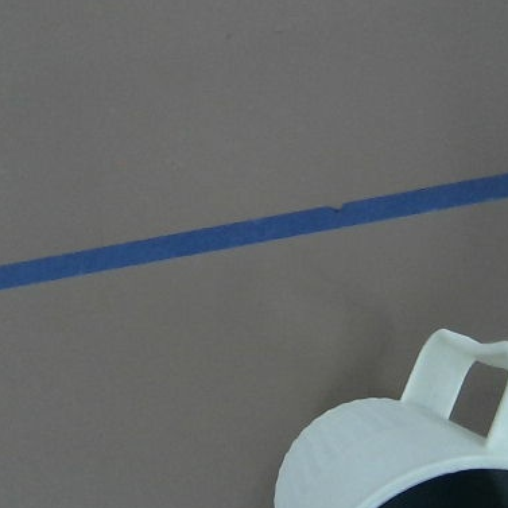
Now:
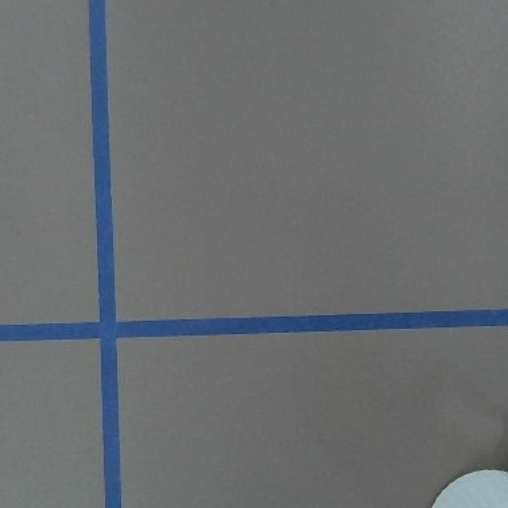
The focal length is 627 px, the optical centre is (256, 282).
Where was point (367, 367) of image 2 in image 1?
[80, 330]
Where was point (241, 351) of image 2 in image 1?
out of view
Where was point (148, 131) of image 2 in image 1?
out of view
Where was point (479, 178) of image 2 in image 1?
[203, 31]
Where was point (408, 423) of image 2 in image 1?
[153, 404]
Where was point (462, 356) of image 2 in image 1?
[218, 293]
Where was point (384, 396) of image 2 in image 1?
[112, 370]
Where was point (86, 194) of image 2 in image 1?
out of view
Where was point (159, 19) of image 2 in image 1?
out of view
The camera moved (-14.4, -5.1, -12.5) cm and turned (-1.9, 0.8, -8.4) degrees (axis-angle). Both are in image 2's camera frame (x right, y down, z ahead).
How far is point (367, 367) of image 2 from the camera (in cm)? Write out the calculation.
Same point in image 1: (80, 330)
Lens distortion: small
Corrected for the turn = (80, 330) rotated by (1.9, -0.8, 8.4) degrees = (67, 282)
Disparity in x = 67 - 367 = -300 px
Pixels from centre = 67 - 256 = -189 px
Depth = (focal length * move right - pixels from centre * move ahead) / disparity = (627 * (-14.4) - (-189) * (-12.5)) / (-300) = (-9028.8 - 2362.5) / (-300) = -11391.3 / (-300) = 38.0 cm
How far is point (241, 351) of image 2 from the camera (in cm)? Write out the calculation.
Same point in image 1: out of view, so can't triangulate
Depth: about 38.2 cm
